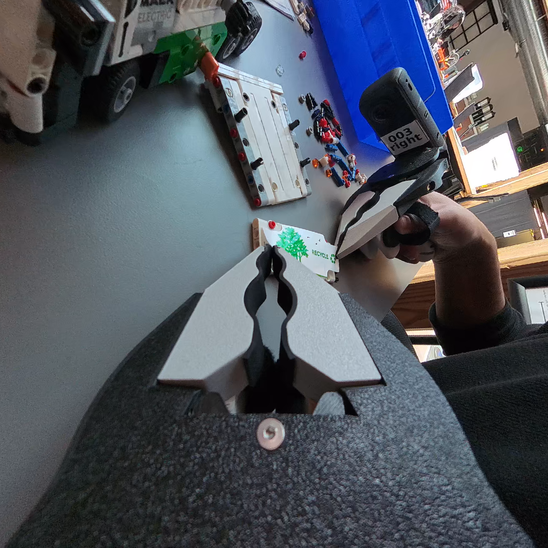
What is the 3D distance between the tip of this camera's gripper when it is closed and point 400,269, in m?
0.288

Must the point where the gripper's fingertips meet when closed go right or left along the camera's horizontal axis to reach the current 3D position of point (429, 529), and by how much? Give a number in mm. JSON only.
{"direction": "right", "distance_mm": 26}

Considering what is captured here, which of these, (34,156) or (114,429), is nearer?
(114,429)

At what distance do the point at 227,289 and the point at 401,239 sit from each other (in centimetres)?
20.1

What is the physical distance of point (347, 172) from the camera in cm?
29.4

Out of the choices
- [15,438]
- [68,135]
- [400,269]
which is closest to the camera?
[15,438]

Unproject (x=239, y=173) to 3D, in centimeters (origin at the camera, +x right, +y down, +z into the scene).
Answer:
(-2.5, -7.3, 16.7)

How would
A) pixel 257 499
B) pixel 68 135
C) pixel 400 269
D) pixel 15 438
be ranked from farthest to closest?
1. pixel 400 269
2. pixel 68 135
3. pixel 15 438
4. pixel 257 499

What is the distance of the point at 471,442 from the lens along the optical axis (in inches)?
6.66

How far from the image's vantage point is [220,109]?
0.537 ft

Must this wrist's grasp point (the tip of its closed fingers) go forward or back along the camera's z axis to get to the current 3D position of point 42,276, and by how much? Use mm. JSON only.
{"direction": "back", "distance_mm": 67}

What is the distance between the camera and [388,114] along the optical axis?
0.230 meters

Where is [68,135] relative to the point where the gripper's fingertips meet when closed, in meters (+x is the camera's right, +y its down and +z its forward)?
(-0.090, -0.046, -0.052)

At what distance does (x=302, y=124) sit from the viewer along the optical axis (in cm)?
24.7

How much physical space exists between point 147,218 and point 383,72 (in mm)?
371

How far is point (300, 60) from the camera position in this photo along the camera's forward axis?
277mm

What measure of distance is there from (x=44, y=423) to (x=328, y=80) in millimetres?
434

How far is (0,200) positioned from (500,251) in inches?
36.41

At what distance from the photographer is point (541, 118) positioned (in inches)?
172.61

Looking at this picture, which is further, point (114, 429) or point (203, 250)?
point (203, 250)

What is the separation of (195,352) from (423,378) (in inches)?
2.66

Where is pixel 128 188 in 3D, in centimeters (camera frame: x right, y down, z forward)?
(-7.2, -4.2, 11.3)

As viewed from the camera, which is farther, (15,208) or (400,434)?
(15,208)

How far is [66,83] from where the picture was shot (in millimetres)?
74

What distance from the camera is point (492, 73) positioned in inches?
177.64

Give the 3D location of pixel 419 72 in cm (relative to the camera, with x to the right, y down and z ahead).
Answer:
(17.6, -24.3, 27.8)
